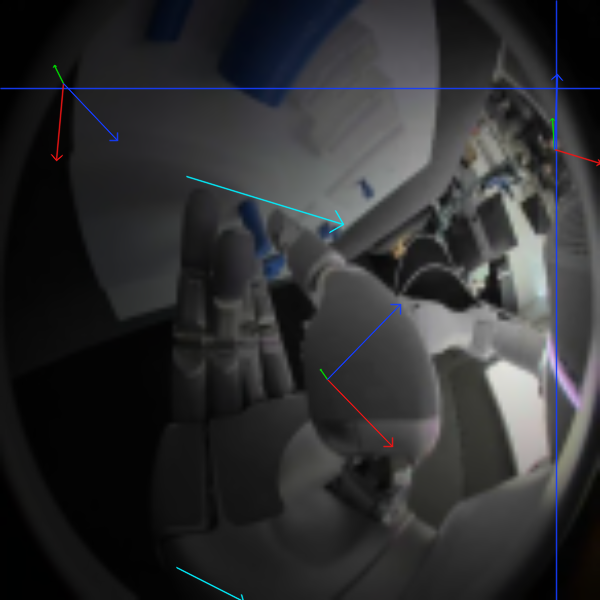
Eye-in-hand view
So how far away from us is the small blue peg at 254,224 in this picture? Around 120 mm.
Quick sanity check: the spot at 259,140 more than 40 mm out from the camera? yes
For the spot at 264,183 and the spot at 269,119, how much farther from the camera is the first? 48 mm, approximately.
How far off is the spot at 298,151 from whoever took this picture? 114 mm.
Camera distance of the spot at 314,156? Roughly 125 mm from the viewpoint.
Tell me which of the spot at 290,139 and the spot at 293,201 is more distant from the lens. Farther: the spot at 293,201
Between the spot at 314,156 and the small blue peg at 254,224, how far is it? Best guess: 71 mm.
